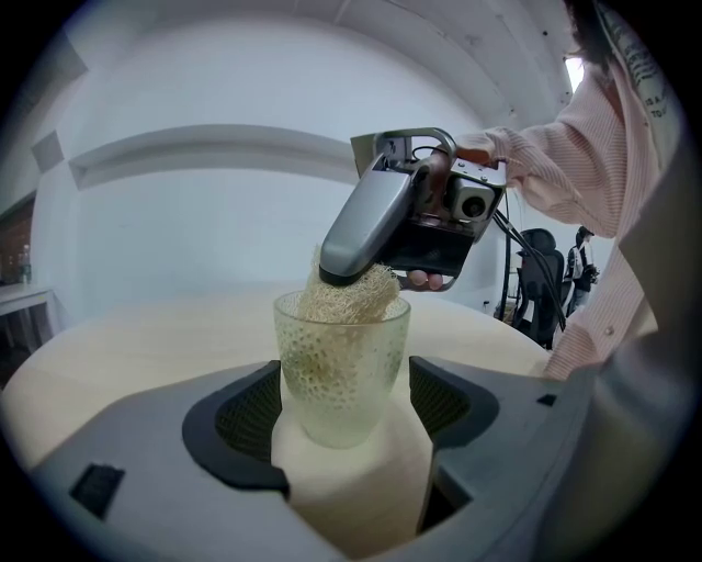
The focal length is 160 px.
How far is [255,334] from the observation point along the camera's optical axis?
0.878 ft

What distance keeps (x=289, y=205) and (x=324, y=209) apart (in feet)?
0.62

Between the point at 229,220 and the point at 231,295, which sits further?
the point at 229,220

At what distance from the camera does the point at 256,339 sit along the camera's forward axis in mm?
249

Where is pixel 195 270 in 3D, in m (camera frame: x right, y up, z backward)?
(-0.725, 0.036, -0.612)

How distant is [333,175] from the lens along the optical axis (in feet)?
2.81

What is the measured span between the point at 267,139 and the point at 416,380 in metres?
1.04

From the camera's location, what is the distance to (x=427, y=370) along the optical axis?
0.07m

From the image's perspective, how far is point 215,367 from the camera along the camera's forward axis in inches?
6.34

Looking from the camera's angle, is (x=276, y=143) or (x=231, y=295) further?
(x=276, y=143)

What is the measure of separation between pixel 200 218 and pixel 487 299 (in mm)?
2882

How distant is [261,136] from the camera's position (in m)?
0.61

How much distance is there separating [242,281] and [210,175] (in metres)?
0.57

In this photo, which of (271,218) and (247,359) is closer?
(247,359)

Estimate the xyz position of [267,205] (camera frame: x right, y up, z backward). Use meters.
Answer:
(-0.411, 0.359, -0.733)

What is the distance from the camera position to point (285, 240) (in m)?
0.79

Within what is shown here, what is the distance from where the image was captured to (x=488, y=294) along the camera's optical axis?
183.6 cm
